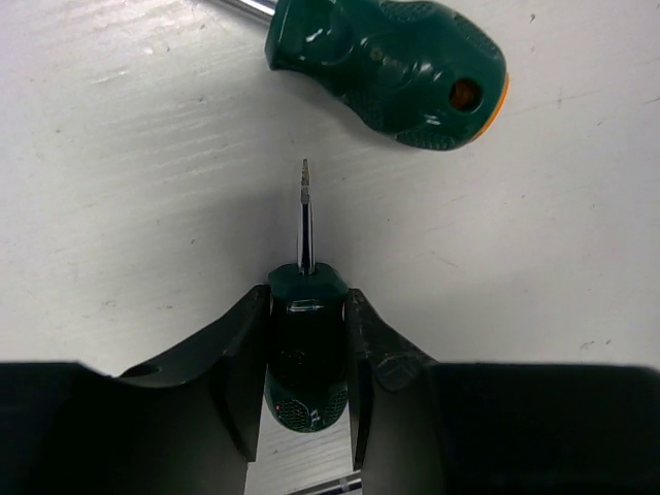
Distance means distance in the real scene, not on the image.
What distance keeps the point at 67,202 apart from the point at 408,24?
4.34 inches

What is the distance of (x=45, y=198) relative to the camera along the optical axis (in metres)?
0.123

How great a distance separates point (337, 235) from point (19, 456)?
119 millimetres

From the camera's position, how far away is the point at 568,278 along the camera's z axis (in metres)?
0.172

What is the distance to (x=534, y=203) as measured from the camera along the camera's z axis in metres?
0.151

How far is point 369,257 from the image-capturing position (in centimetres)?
15.1

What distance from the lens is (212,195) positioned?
13.1cm

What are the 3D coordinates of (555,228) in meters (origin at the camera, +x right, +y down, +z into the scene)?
(0.092, -0.009, 0.158)

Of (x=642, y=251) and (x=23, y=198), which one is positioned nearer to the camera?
(x=23, y=198)

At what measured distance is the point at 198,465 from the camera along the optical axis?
6.9 centimetres

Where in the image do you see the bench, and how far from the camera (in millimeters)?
(124, 206), 128 millimeters

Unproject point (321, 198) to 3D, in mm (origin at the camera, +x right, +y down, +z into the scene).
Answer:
(0, -18, 137)

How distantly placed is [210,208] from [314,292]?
0.044 m

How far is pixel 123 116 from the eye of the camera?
115 millimetres

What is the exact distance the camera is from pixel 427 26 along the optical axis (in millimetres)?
93

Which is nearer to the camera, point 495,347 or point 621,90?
point 621,90

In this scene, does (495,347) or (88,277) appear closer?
(88,277)

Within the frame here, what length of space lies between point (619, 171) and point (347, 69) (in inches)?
4.72
